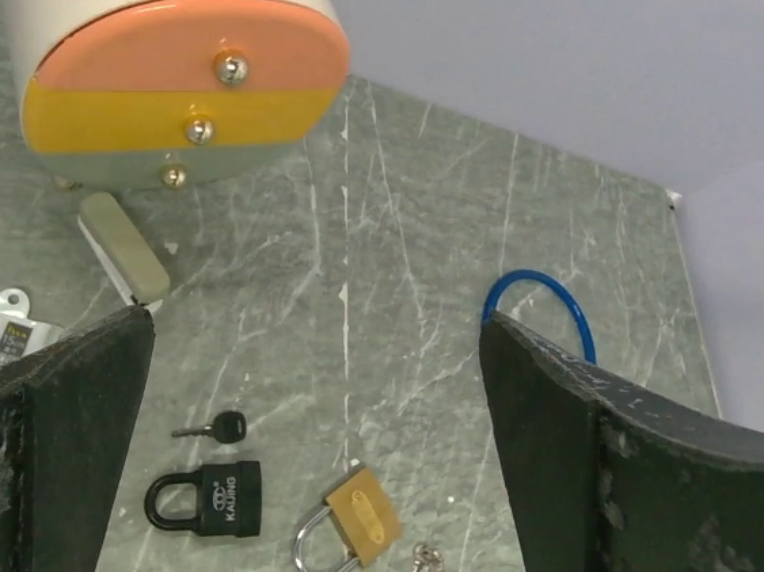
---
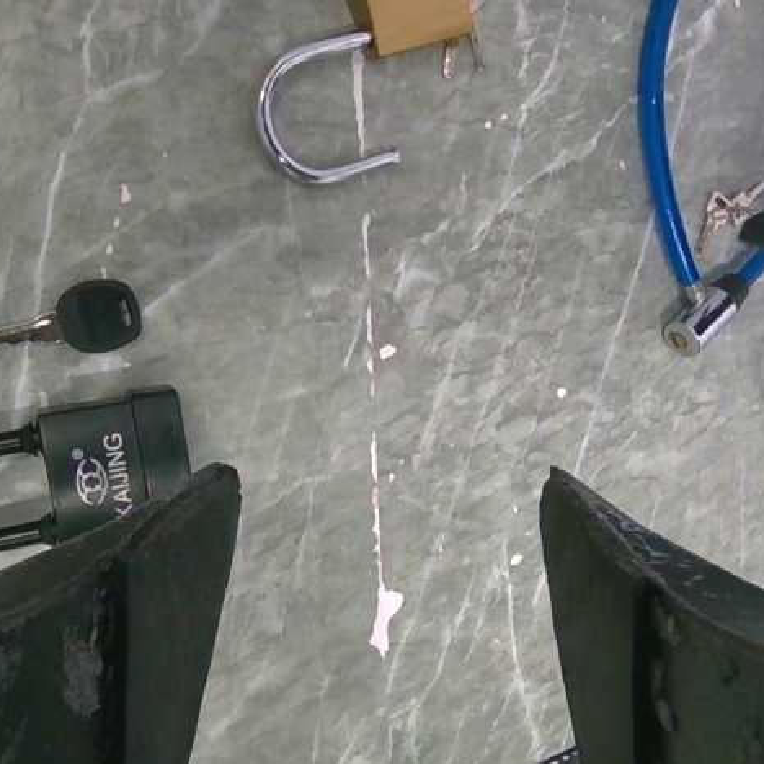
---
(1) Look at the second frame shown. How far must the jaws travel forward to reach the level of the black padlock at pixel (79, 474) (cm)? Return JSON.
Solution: {"result_cm": 5.1}
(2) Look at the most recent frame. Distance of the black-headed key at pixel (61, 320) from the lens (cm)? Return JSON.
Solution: {"result_cm": 25.4}
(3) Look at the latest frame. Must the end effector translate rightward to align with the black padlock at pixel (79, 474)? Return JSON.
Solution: {"result": false}
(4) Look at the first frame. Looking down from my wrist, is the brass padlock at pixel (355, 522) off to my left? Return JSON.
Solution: {"result": false}
